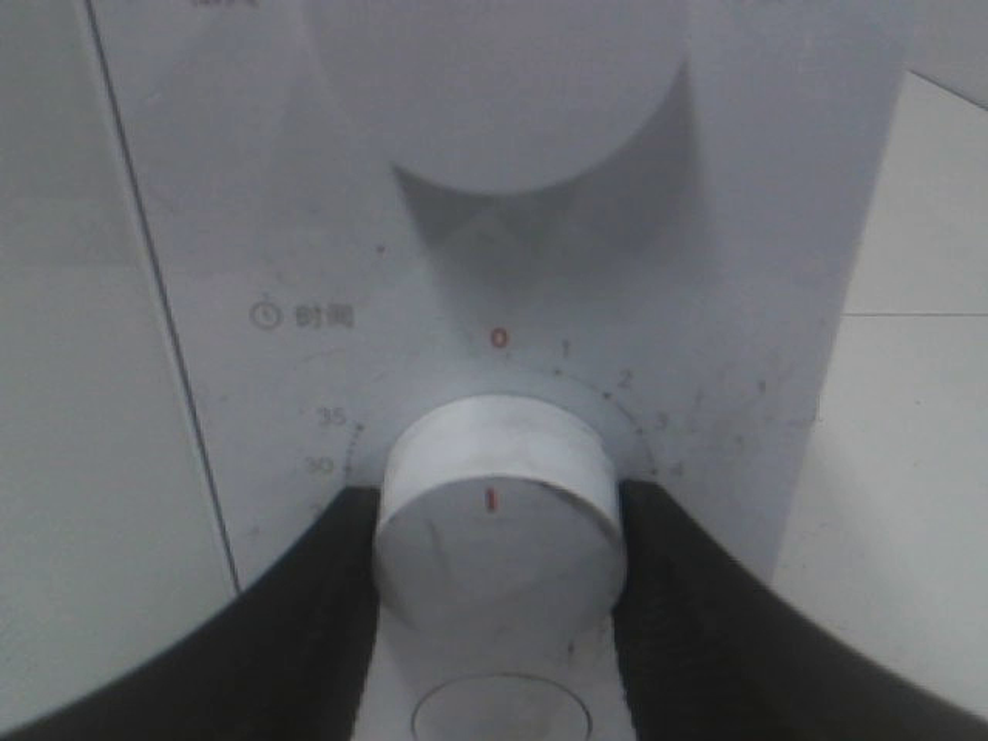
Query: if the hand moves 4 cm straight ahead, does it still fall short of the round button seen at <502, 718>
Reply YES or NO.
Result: NO
